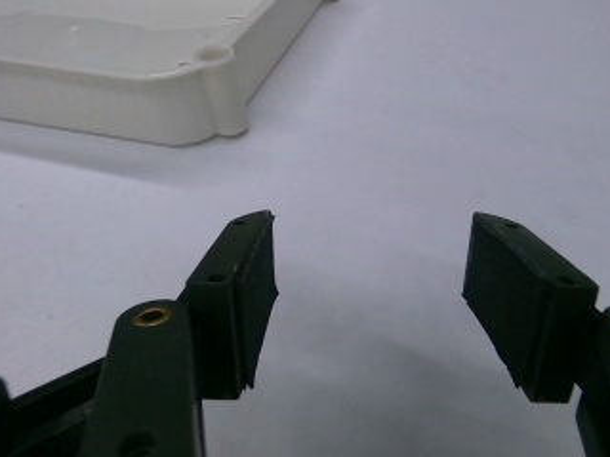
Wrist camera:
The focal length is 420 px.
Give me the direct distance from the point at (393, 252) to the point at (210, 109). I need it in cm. Roughly 10.1 cm in a straight line.
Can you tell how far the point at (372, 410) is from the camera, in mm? Around 113 mm.
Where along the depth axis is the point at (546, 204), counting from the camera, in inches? 6.1 in.
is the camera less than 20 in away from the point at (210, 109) yes
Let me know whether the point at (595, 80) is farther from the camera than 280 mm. no
